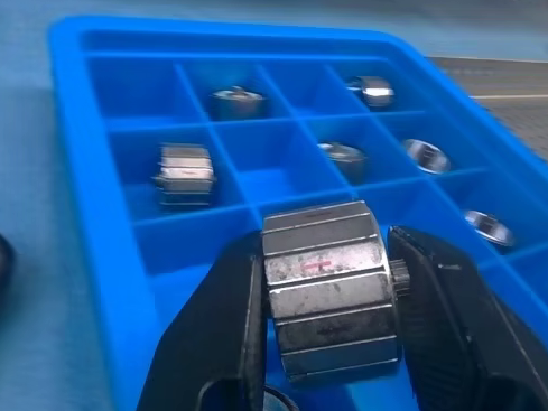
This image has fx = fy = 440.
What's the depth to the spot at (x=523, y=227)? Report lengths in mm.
That's 233 millimeters.
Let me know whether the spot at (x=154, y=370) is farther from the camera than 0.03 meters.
yes
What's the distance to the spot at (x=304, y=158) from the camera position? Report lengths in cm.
The camera is 23.1 centimeters from the spot at (x=304, y=158).
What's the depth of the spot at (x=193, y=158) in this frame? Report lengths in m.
That's 0.195 meters.
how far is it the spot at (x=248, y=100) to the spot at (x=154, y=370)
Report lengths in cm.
About 20.4 centimeters, straight-line.
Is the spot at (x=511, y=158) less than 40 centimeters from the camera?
yes
